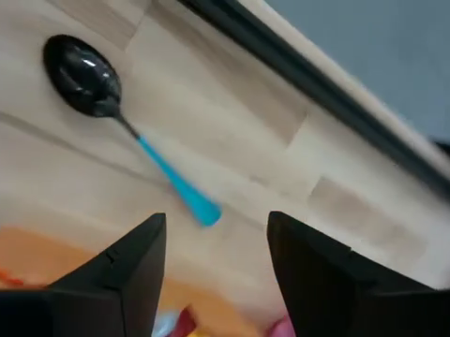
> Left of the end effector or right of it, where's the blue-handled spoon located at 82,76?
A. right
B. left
B
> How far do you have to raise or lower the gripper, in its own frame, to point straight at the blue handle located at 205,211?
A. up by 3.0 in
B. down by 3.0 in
B
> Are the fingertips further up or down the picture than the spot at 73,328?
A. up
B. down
A
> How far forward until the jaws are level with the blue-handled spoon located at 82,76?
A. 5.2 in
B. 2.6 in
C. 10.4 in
A
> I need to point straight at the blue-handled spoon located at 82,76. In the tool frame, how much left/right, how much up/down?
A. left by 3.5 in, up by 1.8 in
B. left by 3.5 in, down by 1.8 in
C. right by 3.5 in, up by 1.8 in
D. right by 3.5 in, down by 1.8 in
A
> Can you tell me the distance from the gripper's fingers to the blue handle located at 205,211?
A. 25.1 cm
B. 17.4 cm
B
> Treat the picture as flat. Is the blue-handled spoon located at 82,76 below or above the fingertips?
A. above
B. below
A
